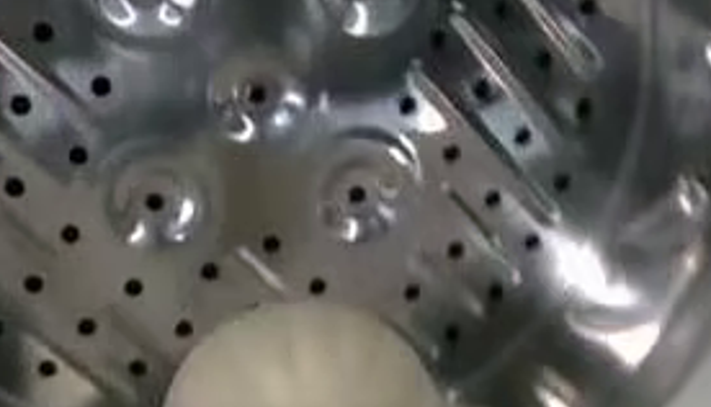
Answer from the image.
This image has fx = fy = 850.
[INFO] the surface at (176, 130) to the surface at (418, 168) dist: 8.6 cm.
[INFO] measured distance the surface at (39, 68) to the surface at (256, 137): 7.4 cm.
[INFO] depth at the surface at (166, 233): 28.6 cm.
[INFO] depth of the surface at (256, 137): 28.5 cm.
[INFO] the surface at (29, 50) depth: 26.0 cm.
[INFO] viewer distance to the surface at (176, 130): 27.8 cm.
